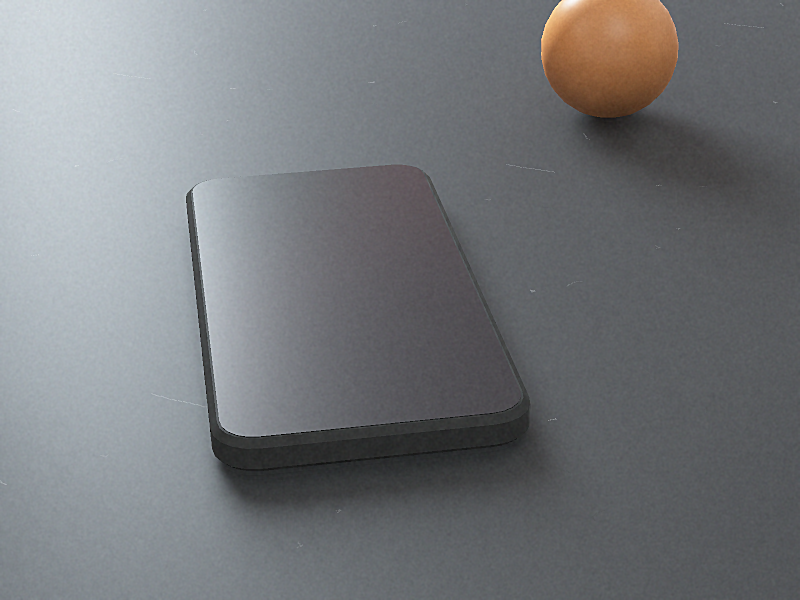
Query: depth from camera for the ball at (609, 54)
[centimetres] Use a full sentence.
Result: The camera is separated from the ball at (609, 54) by 49.0 centimeters.
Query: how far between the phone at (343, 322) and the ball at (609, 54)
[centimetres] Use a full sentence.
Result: The distance of the phone at (343, 322) from the ball at (609, 54) is about 15.5 centimeters.
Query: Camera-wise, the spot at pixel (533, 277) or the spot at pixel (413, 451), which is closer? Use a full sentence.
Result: Depth-wise, of the spot at pixel (533, 277) and the spot at pixel (413, 451), the nearer is the spot at pixel (413, 451).
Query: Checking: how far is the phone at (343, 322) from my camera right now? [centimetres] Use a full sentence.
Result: The camera sees the phone at (343, 322) at a depth of 38.1 centimeters.
